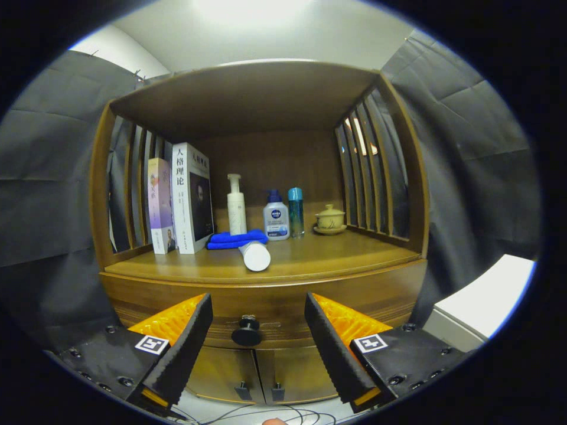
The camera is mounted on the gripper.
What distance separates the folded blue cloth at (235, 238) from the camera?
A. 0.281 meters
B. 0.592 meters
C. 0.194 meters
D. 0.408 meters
D
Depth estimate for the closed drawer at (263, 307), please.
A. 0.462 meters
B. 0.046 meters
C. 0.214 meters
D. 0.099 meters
C
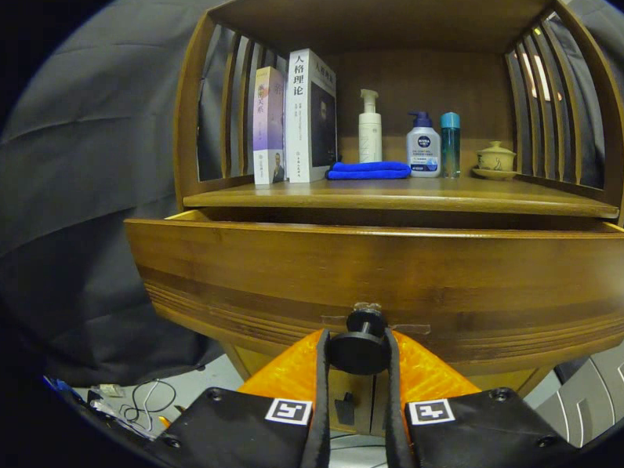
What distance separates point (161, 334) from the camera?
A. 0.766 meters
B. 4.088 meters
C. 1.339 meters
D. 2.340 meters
A
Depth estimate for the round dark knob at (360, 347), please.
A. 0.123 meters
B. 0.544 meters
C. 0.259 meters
A
